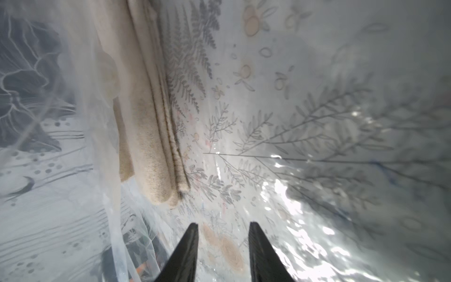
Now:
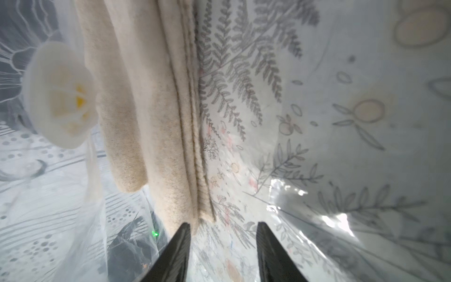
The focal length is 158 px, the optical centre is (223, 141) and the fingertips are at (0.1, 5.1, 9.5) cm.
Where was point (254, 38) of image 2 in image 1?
[194, 41]
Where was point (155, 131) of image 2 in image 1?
[134, 113]
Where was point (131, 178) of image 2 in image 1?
[120, 169]
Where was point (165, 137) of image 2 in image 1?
[142, 116]
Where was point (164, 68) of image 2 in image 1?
[138, 63]
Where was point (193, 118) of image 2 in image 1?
[164, 102]
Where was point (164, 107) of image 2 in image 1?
[140, 92]
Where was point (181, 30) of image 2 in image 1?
[150, 37]
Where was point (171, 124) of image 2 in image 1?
[146, 105]
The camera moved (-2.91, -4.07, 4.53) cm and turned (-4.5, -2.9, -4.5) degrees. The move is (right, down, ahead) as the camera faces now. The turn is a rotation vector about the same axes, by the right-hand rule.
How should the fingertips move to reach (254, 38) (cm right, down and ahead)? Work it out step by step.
Match in image 1: (194, 41)
Lens distortion: small
Without the rotation = (194, 41) rotated by (4.5, 2.9, 4.5) degrees = (210, 22)
Shift in x = 210 - 254 = -44 px
Pixels from centre = 210 - 223 = -13 px
Depth = (focal length · move right - pixels from centre · move ahead) / shift = (158 · (-2.91) - (-13) · 4.53) / (-44) = (-459.78 - (-58.89)) / (-44) = -400.89 / (-44) = 9.1 cm
Right of the camera ≈ 1.8 cm
Down from the camera ≈ -5.5 cm
From the fingertips = (right, down, depth) - fingertips = (1.8, -5.5, 9.1) - (0.1, 5.1, 9.5) = (1.7, -10.6, -0.4) cm
Between the fingers? no
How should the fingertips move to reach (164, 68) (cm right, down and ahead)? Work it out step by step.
Match in image 1: (138, 63)
Lens distortion: small, but non-square pixels can throw off triangulation
Estimated depth ≈ 12.5 cm
Right of the camera ≈ -4.7 cm
Down from the camera ≈ -5.3 cm
From the fingertips = (right, down, depth) - fingertips = (-4.7, -5.3, 12.5) - (0.1, 5.1, 9.5) = (-4.8, -10.4, 3.0) cm
Between the fingers? no
